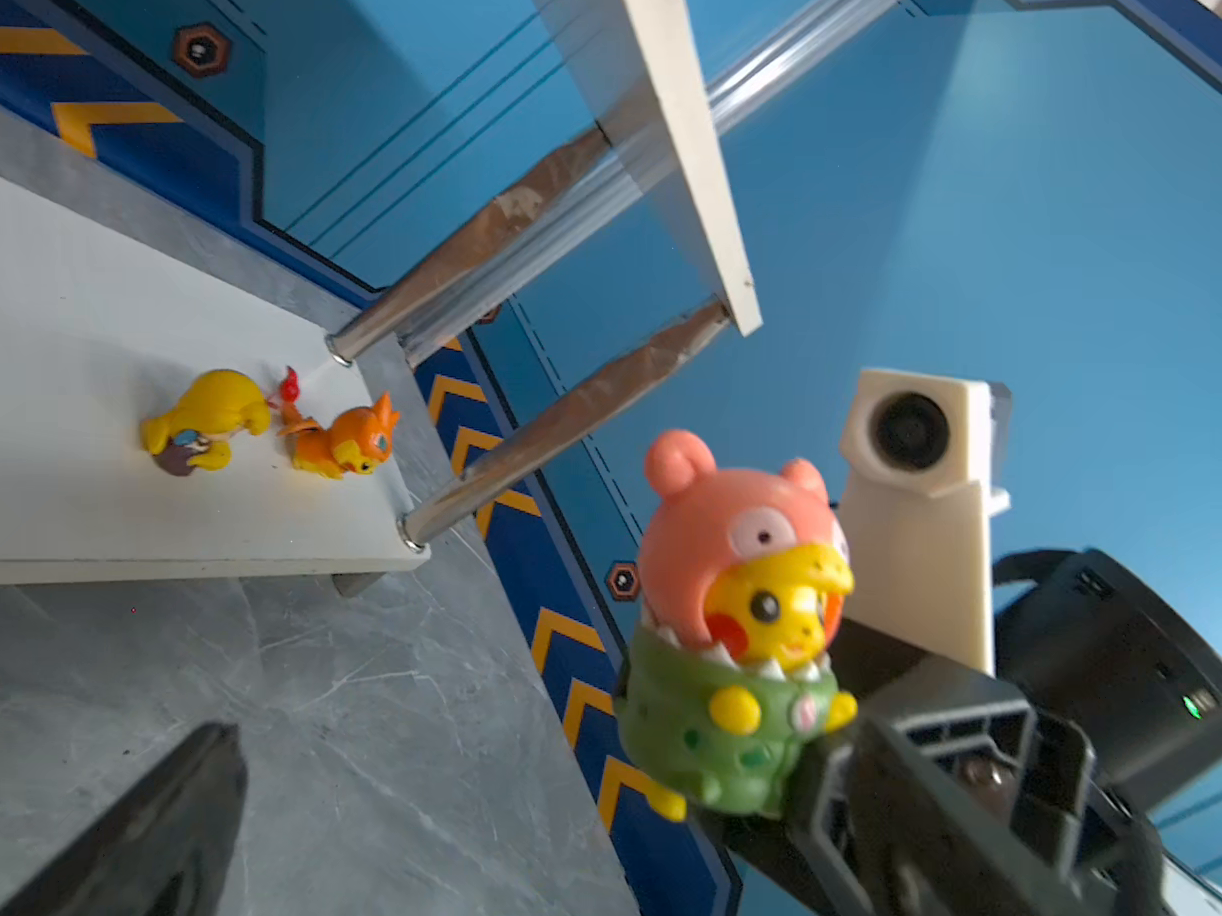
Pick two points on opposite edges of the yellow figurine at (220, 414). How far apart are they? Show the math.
Real size ≈ 5.9 cm
Endpoints: (159, 464), (256, 385)
Size in pixels = √((256 - 159)² + (464 - 385)²) = 125 px
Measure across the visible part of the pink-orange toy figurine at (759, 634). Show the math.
Real size ≈ 3.4 cm
Endpoints: (640, 621), (828, 642)
Size in pixels = √((828 - 640)² + (642 - 621)²) = 189 px
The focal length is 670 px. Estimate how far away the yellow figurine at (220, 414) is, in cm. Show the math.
Distance = focal length · real size / size in pixels = 670 · 5.9 / 125 = 31.6 cm
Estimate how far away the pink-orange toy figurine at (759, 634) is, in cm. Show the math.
Distance = focal length · real size / size in pixels = 670 · 3.4 / 189 = 12.1 cm
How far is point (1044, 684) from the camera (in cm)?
22.1
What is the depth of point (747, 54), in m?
0.85
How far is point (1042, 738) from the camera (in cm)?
17.0
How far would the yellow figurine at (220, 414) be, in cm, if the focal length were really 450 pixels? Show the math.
Distance = focal length · real size / size in pixels = 450 · 5.9 / 125 = 21.2 cm
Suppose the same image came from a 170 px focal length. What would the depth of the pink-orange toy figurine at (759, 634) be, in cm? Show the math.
Distance = focal length · real size / size in pixels = 170 · 3.4 / 189 = 3.1 cm
